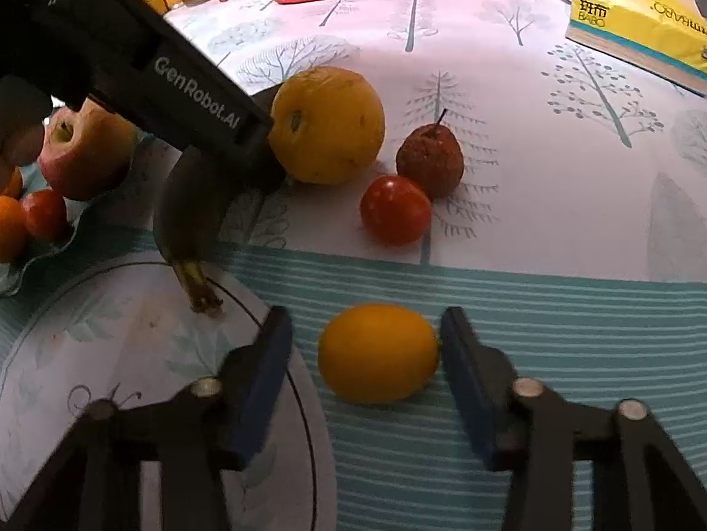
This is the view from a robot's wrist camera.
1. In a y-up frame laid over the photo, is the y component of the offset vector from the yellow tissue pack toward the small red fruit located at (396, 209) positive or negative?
Negative
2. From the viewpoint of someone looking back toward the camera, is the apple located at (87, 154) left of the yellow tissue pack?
No
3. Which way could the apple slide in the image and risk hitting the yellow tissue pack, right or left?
Right
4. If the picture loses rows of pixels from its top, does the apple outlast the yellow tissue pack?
Yes
